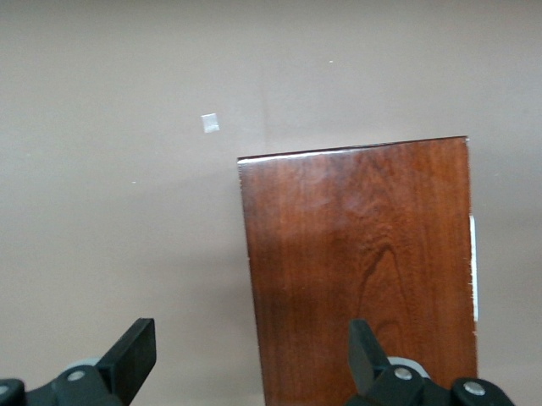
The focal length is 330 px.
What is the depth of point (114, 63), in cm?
53.6
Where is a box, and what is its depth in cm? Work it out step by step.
Position in the image: (356, 255)
Opposite edges: (252, 285), (470, 264)
Size in pixels = √((470 − 252)² + (285 − 264)²) = 219 px
Real size ≈ 24.8 cm
Distance from the camera = focal length × real size ÷ size in pixels = 330 × 24.8 ÷ 219 = 37.4 cm
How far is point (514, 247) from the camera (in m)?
0.59
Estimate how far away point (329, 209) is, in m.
0.36
